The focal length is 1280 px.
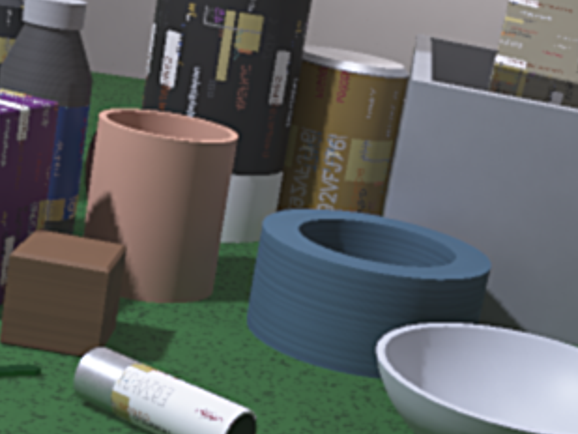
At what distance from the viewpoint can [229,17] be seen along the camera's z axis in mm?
707

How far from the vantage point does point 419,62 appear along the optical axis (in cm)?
72.8

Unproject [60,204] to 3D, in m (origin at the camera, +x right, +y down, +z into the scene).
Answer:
(-0.117, -0.006, 0.667)

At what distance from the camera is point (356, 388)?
545 millimetres

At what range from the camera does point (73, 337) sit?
52.4cm

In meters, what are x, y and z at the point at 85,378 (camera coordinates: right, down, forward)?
(-0.075, 0.059, 0.473)

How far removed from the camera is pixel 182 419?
0.448m

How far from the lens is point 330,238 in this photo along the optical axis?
24.99 inches

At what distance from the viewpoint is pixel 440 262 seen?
0.621m

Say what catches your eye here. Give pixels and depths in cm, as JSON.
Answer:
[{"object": "can", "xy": [343, 131], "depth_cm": 76.1}]

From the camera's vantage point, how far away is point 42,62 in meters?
0.646
